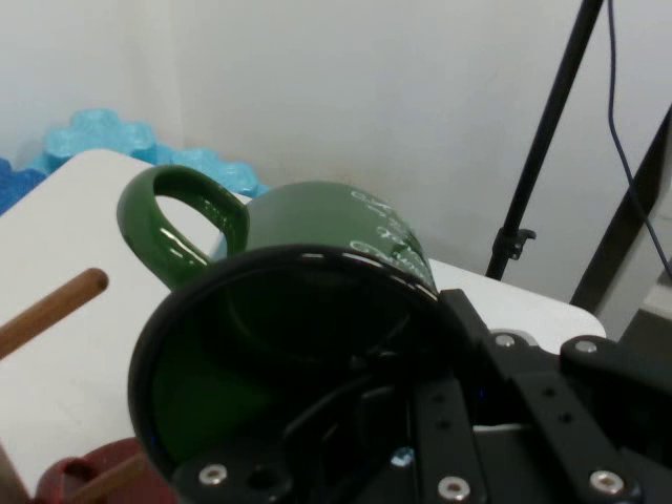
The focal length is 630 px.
Operator: Out of the spot at pixel x=433, y=248 and the spot at pixel x=567, y=209, which one is the farther away?
[A] the spot at pixel x=433, y=248 [B] the spot at pixel x=567, y=209
Robot: [A]
Operator: Please compute the straight-line distance between the spot at pixel x=567, y=209 and the spot at pixel x=565, y=240.
[A] 199 mm [B] 68 mm [C] 343 mm [D] 116 mm
Robot: [B]
Operator: Estimate how far from the lens the spot at pixel x=565, y=240 is.
[A] 659 mm [B] 1071 mm
Robot: [B]
Operator: depth from camera for the spot at pixel x=411, y=214
[A] 456 mm [B] 731 mm [C] 1171 mm
Robot: [C]
Operator: For this image, determine the depth of the spot at pixel x=42, y=84.
[A] 826 mm [B] 413 mm
Robot: [A]
